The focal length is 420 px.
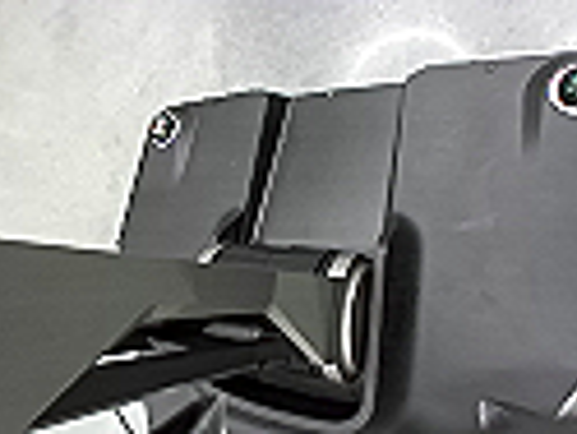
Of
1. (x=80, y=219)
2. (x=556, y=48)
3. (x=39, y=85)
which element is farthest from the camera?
(x=39, y=85)

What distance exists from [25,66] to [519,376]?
1.632 m

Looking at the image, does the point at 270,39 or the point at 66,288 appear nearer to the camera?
the point at 66,288

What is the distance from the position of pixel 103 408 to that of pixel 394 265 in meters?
0.295

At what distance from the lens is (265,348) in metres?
0.300

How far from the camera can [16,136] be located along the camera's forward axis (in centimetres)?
135.8

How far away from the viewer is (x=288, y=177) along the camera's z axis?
568 millimetres

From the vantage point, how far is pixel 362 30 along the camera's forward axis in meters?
0.846

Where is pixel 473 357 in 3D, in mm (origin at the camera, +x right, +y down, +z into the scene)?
(165, 126, 370)

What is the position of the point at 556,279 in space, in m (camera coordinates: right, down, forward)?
(0.235, 0.055, 0.363)

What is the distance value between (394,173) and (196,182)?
28.4 cm

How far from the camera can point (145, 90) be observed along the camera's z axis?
3.636 feet

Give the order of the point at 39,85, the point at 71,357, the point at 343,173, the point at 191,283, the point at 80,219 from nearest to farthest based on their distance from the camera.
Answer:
the point at 71,357 < the point at 191,283 < the point at 343,173 < the point at 80,219 < the point at 39,85

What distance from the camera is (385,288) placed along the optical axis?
0.403m

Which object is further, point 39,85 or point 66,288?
point 39,85

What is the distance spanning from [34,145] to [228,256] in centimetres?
116.1

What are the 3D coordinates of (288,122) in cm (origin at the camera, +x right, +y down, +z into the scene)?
(0.0, -13.8, 60.9)

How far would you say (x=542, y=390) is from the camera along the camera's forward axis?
34.3 centimetres

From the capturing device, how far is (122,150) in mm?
1111

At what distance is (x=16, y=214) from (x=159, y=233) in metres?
0.937

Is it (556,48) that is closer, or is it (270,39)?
(556,48)

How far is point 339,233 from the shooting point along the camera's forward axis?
1.638 ft

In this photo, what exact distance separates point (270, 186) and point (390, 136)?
0.172 meters
